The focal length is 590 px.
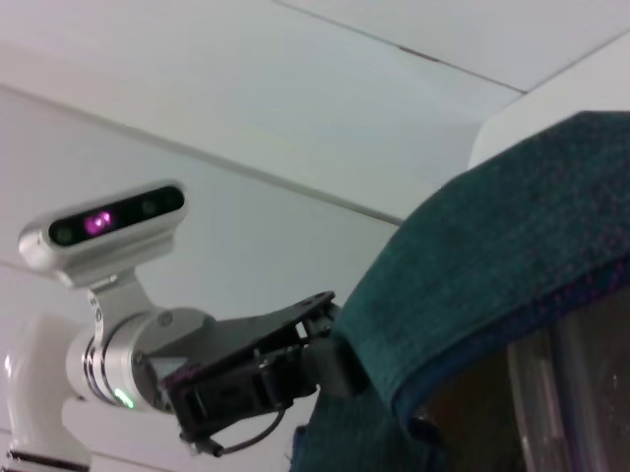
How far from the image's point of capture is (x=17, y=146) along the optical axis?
1152 mm

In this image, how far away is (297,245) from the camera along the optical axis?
124.0 centimetres

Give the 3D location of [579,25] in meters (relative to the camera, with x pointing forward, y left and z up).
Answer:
(0.461, -0.197, 0.163)

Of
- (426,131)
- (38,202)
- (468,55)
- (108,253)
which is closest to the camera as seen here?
(108,253)

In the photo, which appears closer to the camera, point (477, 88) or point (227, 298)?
point (477, 88)

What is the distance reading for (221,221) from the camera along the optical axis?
1211 mm

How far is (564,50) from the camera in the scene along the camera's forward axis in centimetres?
49.4

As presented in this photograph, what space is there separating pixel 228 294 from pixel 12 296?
417 millimetres

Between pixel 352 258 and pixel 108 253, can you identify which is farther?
pixel 352 258

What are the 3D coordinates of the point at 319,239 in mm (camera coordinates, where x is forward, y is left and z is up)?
(1246, 4, -3)

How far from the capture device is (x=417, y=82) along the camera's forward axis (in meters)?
0.610

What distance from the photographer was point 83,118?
3.793 feet

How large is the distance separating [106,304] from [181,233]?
34.70 inches

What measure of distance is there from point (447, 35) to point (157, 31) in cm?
32.7

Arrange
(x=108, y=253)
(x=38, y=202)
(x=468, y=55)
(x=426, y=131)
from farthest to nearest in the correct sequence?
1. (x=38, y=202)
2. (x=426, y=131)
3. (x=468, y=55)
4. (x=108, y=253)

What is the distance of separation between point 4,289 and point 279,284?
0.535 metres

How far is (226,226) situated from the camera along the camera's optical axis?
3.981 ft

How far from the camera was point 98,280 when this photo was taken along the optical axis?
32.9 cm

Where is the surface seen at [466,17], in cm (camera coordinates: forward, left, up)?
(48.7, -11.7, 17.9)

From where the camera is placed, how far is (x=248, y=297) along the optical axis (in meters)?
1.244

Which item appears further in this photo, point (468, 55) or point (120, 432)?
point (120, 432)

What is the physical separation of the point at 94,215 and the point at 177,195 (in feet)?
0.161

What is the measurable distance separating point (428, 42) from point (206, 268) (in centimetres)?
79.7
